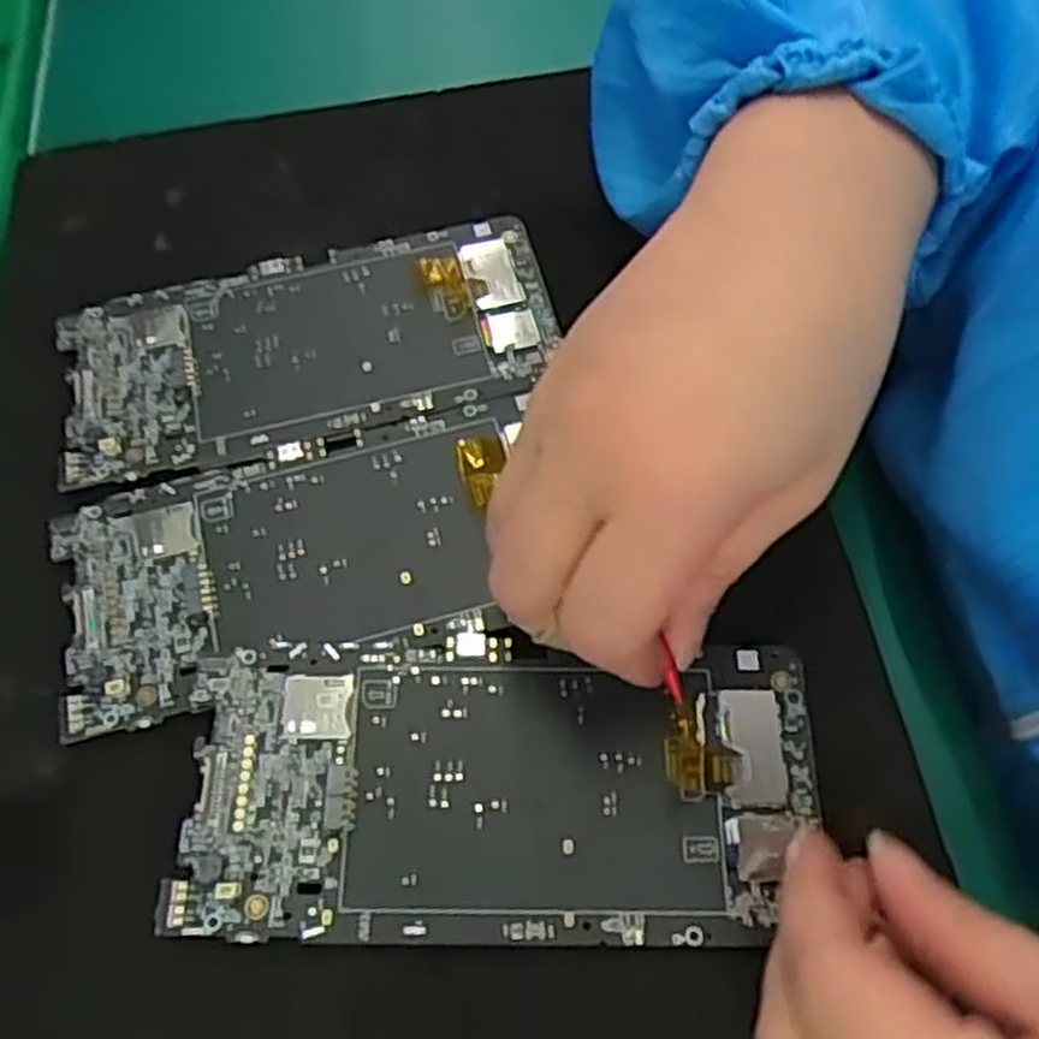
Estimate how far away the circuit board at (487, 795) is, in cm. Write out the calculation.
Opposite edges: (196, 799), (817, 795)
True size ≈ 15.4 cm
Size in pixels = √((817 - 196)² + (799 - 795)²) = 621 px
Focal length ≈ 970 px
Distance from the camera = focal length · true size / size in pixels = 970 · 15.4 / 621 = 24.1 cm
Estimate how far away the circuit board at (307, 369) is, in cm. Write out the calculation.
Opposite edges: (65, 416), (549, 295)
True size ≈ 16.1 cm
Size in pixels = √((549 - 65)² + (416 - 295)²) = 499 px
Distance from the camera = focal length · true size / size in pixels = 970 · 16.1 / 499 = 31.3 cm
